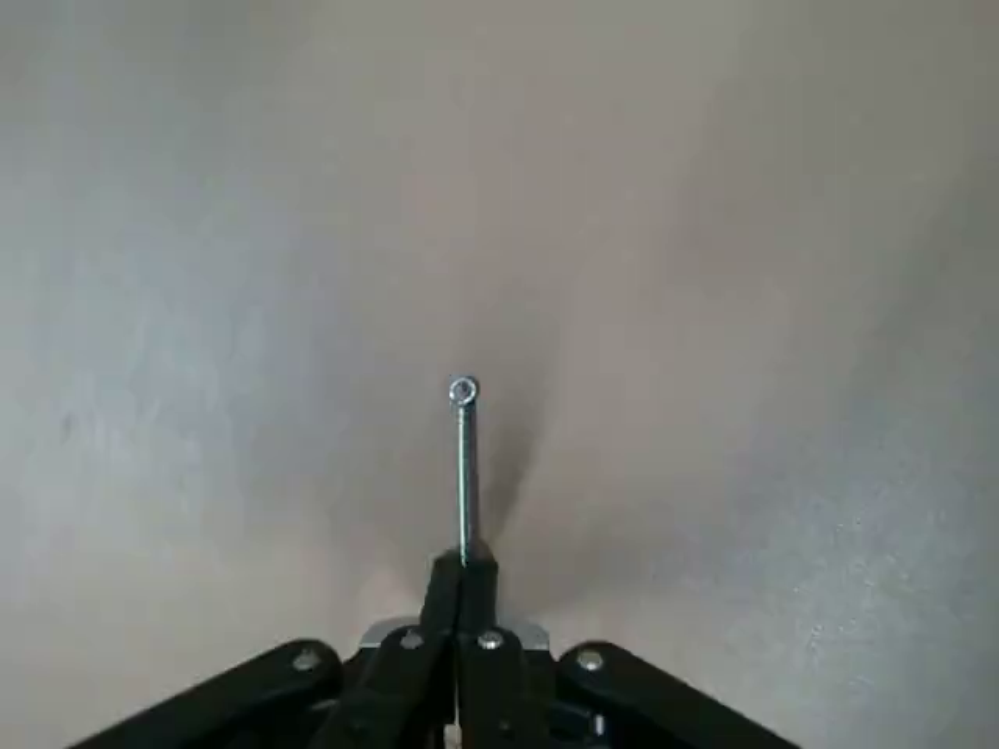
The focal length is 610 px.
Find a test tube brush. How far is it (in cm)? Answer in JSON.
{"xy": [465, 476], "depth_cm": 15.0}
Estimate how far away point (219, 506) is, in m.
0.161
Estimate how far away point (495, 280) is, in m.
0.148
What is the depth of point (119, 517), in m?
0.163
